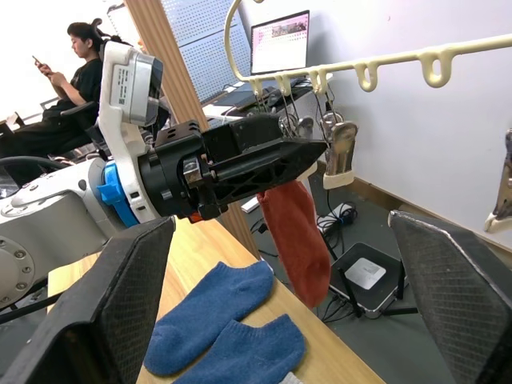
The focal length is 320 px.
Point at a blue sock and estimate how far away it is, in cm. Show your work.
Position in the image: (228, 294)
Opposite edges: (146, 368), (263, 261)
Apparent span = √((263 - 146)² + (368 - 261)²) = 159 px
Physical span ≈ 18.9 cm
Depth = focal length · physical span / apparent span = 320 · 18.9 / 159 = 38.0 cm
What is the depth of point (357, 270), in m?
1.15
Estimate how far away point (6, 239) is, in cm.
18.6
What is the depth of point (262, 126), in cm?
21.7
